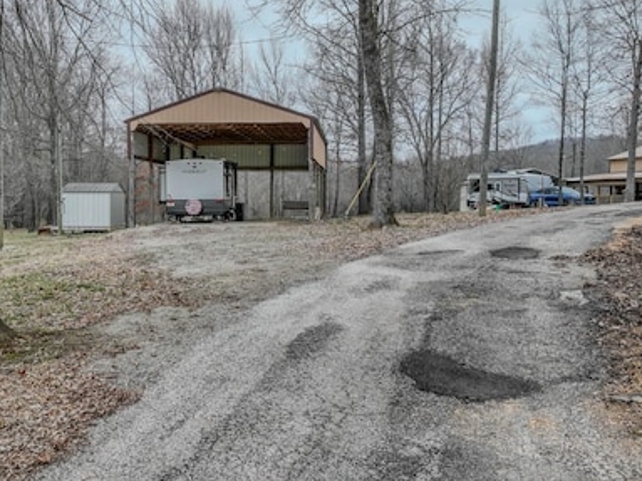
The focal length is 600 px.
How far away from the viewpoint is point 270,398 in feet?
12.8

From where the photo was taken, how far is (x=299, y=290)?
702 centimetres

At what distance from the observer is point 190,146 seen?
24.9 metres

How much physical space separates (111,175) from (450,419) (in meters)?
36.7

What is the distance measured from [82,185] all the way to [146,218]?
10.9 feet

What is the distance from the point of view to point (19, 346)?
4.92 m

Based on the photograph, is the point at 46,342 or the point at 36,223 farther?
the point at 36,223

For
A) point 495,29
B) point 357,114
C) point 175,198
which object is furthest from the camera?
point 357,114

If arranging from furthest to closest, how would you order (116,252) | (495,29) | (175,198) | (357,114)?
(357,114), (175,198), (495,29), (116,252)

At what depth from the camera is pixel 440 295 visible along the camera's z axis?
657 cm

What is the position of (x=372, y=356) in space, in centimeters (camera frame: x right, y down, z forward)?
(38, 88, 473)

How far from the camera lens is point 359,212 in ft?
85.1

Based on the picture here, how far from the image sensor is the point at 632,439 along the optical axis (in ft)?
11.4

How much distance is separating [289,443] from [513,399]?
5.06ft

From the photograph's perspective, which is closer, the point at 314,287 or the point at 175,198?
the point at 314,287

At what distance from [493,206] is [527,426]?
27.9 m

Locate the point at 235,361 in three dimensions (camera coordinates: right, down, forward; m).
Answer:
(-0.67, 0.92, 4.60)

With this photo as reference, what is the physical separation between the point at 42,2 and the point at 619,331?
19.7ft

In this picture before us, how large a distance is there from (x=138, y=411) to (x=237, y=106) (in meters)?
15.4

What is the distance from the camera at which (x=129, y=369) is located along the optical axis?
443 centimetres

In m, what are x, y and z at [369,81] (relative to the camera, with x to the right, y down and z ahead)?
(1.09, -3.68, 13.82)

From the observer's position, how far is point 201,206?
64.5ft

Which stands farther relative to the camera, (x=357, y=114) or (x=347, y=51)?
(x=357, y=114)
